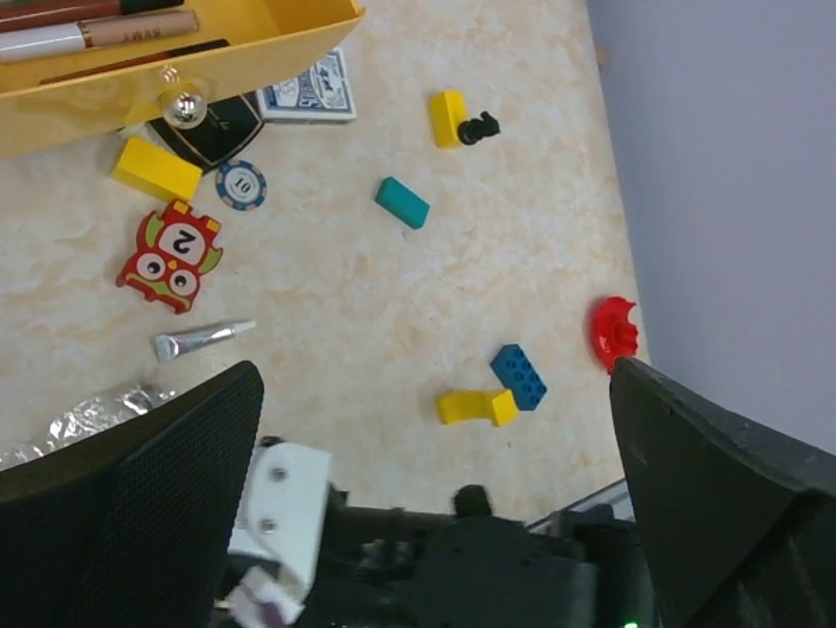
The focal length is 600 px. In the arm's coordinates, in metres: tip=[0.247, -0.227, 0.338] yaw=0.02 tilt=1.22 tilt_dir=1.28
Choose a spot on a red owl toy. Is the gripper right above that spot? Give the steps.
Red owl toy: pixel (177, 255)
Where the gripper would land: (116, 412)
Offset right in the picture ≈ 0.022 m
Offset up in the picture ≈ 0.105 m
Picture right, in the arm's axes = (cos(yaw), sin(yaw)) = (cos(0.02), sin(0.02)) = (1.000, 0.020)
Picture up, in the arm's axes = (-sin(yaw), cos(yaw)) = (-0.020, 1.000)
Move = offset right · picture right + offset up · picture up = 0.022 · (1.000, 0.020) + 0.105 · (-0.020, 1.000) = (0.020, 0.105) m
Goal = tip + move = (0.247, -0.227) + (0.020, 0.105) = (0.267, -0.122) m
Length of the move = √(0.020² + 0.105²) = 0.107 m
Lined up (within 0.02 m)? 0.107 ≥ 0.02, so no
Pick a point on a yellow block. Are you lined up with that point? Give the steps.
Yellow block: pixel (153, 171)
Where the gripper would land: (116, 412)
Offset right in the picture ≈ -0.002 m
Offset up in the picture ≈ 0.157 m
Picture right, in the arm's axes = (cos(yaw), sin(yaw)) = (cos(0.02), sin(0.02)) = (1.000, 0.020)
Picture up, in the arm's axes = (-sin(yaw), cos(yaw)) = (-0.020, 1.000)
Move = offset right · picture right + offset up · picture up = -0.002 · (1.000, 0.020) + 0.157 · (-0.020, 1.000) = (-0.005, 0.157) m
Goal = tip + move = (0.247, -0.227) + (-0.005, 0.157) = (0.242, -0.070) m
Length of the move = √((-0.005)² + 0.157²) = 0.157 m
Lined up (within 0.02 m)? 0.157 ≥ 0.02, so no
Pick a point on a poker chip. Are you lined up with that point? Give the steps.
Poker chip: pixel (239, 176)
Where the gripper would land: (116, 412)
Offset right in the picture ≈ 0.065 m
Offset up in the picture ≈ 0.180 m
Picture right, in the arm's axes = (cos(yaw), sin(yaw)) = (cos(0.02), sin(0.02)) = (1.000, 0.020)
Picture up, in the arm's axes = (-sin(yaw), cos(yaw)) = (-0.020, 1.000)
Move = offset right · picture right + offset up · picture up = 0.065 · (1.000, 0.020) + 0.180 · (-0.020, 1.000) = (0.061, 0.181) m
Goal = tip + move = (0.247, -0.227) + (0.061, 0.181) = (0.308, -0.046) m
Length of the move = √(0.061² + 0.181²) = 0.191 m
Lined up (within 0.02 m)? 0.191 ≥ 0.02, so no
